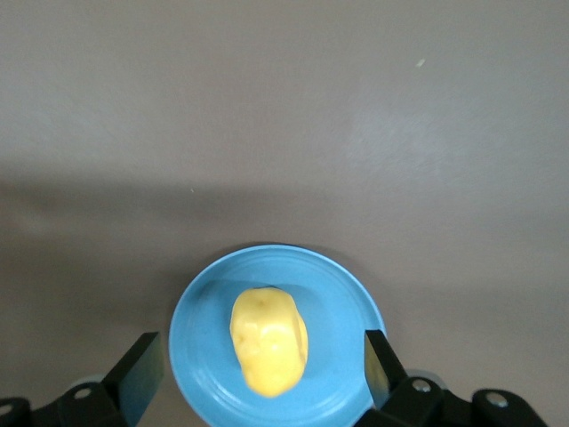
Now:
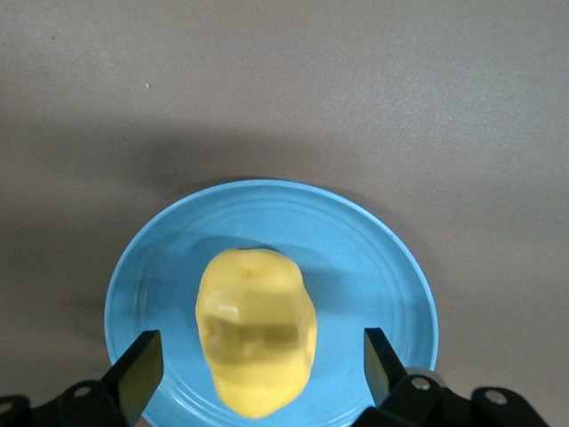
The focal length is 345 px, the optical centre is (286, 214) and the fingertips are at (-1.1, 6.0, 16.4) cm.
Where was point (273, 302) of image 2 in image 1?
[278, 321]
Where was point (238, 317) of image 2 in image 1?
[257, 330]
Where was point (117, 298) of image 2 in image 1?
[178, 326]
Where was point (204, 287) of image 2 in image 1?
[235, 313]
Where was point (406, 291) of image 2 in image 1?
[366, 314]
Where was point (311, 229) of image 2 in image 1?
[300, 273]
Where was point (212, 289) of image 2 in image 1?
[240, 313]
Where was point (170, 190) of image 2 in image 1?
[209, 254]
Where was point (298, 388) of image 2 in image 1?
[297, 376]
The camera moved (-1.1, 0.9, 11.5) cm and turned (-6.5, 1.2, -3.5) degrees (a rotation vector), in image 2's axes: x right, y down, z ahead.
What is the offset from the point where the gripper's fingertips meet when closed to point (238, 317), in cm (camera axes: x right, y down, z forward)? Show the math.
Same point in image 1: (257, 330)
Lens distortion: small
With the camera's turn undone = (257, 330) rotated by (6.5, -1.2, 3.5) degrees = (245, 286)
Parallax in y = 286 - 317 = -31 px
Pixels from centre = 286 - 214 = 72 px
Depth = (focal length × move down - pixels from centre × move ahead) / parallax = (345 × 0.9 - 72 × 11.5) / (-31) = (310.5 - 828) / (-31) = -517.5 / (-31) = 16.7 cm
Right of the camera = (x - centre x) × depth / focal length = (238 - 286) × 16.7 / 345 = -2.3 cm
Down from the camera = (y - centre y) × depth / focal length = (317 - 214) × 16.7 / 345 = 5.0 cm
From the fingertips = (right, down, depth) - fingertips = (-2.3, 5.0, 16.7) - (-1.1, 6.0, 16.4) = (-1.2, -1.0, 0.3) cm
Between the fingers? yes
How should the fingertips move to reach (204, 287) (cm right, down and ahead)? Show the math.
Same point in image 1: (235, 313)
Lens distortion: small
With the camera's turn undone = (235, 313) rotated by (6.5, -1.2, 3.5) degrees = (224, 269)
Parallax in x = 224 - 204 = 20 px
Pixels from centre = 224 - 286 = -62 px
Depth = (focal length × move right - pixels from centre × move ahead) / parallax = (345 × (-1.1) - (-62) × 11.5) / 20 = (-379.5 - (-713)) / 20 = 333.5 / 20 = 16.7 cm
Right of the camera = (x - centre x) × depth / focal length = (204 - 286) × 16.7 / 345 = -4.0 cm
Down from the camera = (y - centre y) × depth / focal length = (287 - 214) × 16.7 / 345 = 3.5 cm
From the fingertips = (right, down, depth) - fingertips = (-4.0, 3.5, 16.7) - (-1.1, 6.0, 16.4) = (-2.9, -2.5, 0.3) cm
Between the fingers? no
